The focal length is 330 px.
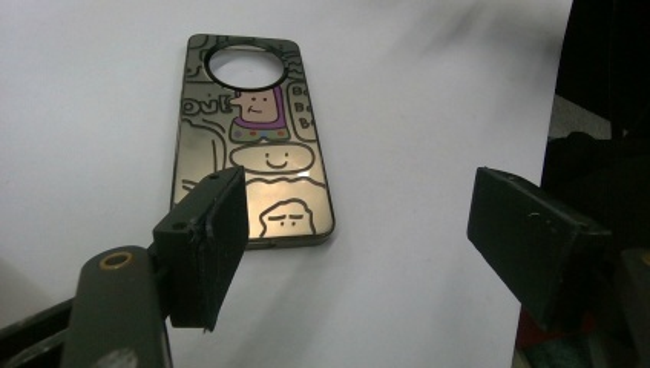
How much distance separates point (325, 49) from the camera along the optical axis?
10.71 inches

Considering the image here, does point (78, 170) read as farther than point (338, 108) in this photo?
No

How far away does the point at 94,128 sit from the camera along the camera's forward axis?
0.188m

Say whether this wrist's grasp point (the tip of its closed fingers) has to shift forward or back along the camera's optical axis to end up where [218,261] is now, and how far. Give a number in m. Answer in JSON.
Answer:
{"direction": "back", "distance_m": 0.034}

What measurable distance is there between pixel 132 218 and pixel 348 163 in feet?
0.399

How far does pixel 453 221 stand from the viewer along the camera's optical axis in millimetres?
197

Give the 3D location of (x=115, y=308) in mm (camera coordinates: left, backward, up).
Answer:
(34, -53, -20)

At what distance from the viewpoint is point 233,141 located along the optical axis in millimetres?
184

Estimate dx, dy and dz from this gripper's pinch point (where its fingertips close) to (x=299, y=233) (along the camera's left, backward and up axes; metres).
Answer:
(0.022, -0.050, -0.022)

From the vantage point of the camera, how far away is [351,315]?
0.511 feet

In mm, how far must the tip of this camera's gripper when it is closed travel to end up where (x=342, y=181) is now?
87

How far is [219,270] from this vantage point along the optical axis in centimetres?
7.8

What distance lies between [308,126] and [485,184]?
0.413 feet

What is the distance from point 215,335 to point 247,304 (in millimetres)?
18

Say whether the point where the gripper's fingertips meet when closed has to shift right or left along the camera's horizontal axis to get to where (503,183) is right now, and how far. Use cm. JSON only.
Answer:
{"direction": "right", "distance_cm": 3.7}

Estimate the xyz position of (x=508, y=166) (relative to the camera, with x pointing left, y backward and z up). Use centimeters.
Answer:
(-12.8, -23.2, 1.3)

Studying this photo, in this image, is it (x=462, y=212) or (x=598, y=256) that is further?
(x=462, y=212)

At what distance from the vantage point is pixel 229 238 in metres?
0.084

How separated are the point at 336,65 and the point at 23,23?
8.56 inches

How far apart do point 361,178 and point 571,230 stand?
0.457 ft

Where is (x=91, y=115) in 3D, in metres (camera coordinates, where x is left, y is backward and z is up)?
(0.136, -0.192, 0.040)

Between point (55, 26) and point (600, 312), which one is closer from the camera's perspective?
point (600, 312)

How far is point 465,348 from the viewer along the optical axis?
15.6 cm

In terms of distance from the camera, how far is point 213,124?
7.41 inches

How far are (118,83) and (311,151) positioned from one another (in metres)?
0.133

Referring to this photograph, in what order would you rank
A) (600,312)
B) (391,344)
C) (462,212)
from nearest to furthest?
(600,312)
(391,344)
(462,212)

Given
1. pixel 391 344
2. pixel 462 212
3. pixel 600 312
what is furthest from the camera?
pixel 462 212
